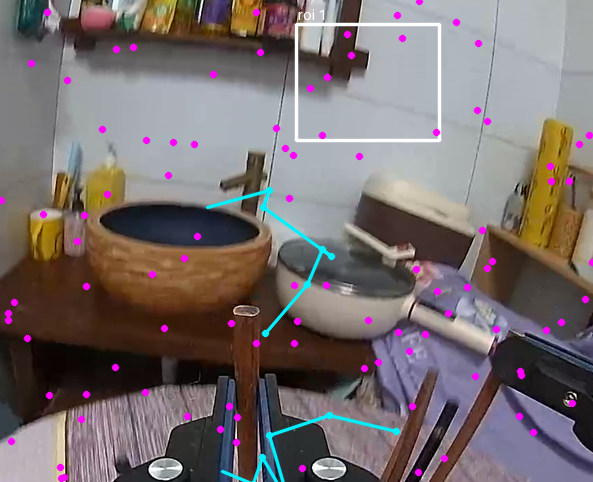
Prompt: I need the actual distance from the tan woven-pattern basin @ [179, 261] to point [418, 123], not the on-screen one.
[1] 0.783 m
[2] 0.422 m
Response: 1

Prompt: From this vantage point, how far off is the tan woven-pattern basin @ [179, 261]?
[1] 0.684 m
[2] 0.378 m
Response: 1

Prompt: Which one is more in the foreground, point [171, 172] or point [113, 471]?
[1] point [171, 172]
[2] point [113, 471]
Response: 2

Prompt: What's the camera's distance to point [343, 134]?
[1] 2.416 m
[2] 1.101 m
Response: 2

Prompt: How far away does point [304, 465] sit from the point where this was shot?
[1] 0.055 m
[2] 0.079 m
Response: 2

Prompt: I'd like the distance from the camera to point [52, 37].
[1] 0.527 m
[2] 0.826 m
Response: 2

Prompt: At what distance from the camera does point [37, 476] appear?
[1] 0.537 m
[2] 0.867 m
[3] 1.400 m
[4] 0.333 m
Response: 4

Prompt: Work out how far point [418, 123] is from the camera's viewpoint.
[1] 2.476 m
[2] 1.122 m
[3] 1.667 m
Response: 2

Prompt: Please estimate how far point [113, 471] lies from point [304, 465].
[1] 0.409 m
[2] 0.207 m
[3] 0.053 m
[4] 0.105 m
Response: 1

